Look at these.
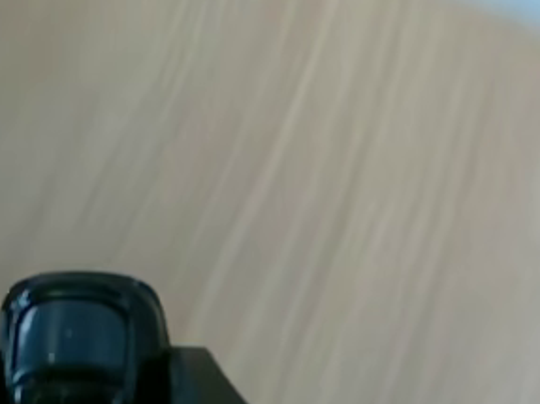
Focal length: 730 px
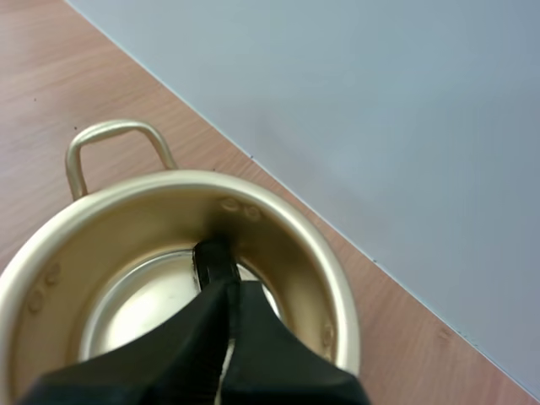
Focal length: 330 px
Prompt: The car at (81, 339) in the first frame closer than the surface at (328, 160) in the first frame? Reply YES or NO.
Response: YES

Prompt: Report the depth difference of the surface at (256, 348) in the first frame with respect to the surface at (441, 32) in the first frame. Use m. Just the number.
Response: -0.049

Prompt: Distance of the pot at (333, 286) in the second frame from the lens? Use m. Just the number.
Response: 0.162

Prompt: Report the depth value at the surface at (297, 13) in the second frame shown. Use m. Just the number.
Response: 0.186

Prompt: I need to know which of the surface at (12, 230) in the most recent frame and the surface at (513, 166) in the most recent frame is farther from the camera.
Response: surface at (12, 230) in the most recent frame

